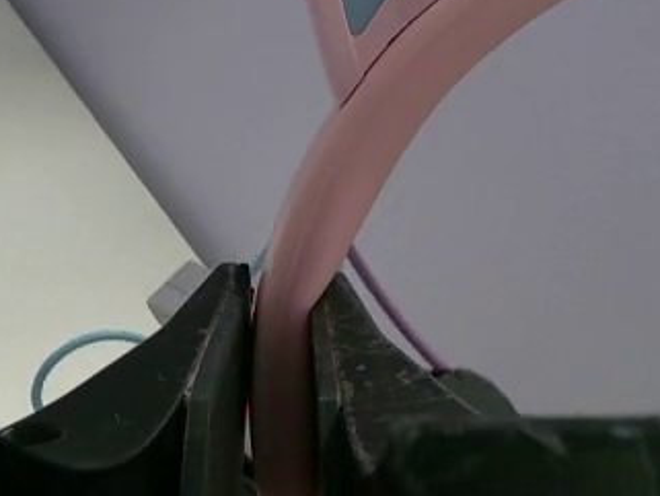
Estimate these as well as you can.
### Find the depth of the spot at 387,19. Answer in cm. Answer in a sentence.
Measured from the camera, the spot at 387,19 is 11.9 cm away.

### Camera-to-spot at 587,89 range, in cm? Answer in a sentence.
The picture puts the spot at 587,89 at a depth of 68.1 cm.

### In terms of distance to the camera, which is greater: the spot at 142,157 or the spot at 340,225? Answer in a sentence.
Given the spot at 142,157 and the spot at 340,225, the farther one from the lens is the spot at 142,157.

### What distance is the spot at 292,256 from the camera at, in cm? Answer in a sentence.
From the lens, the spot at 292,256 is about 12.4 cm away.

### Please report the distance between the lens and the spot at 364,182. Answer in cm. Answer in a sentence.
The spot at 364,182 lies at roughly 12.3 cm from the camera.

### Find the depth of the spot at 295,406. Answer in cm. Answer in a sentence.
The estimated depth of the spot at 295,406 from the camera is 12.6 cm.

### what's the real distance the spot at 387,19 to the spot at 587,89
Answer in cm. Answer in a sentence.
The spot at 587,89 lies at a distance from the spot at 387,19 of about 60.8 cm.

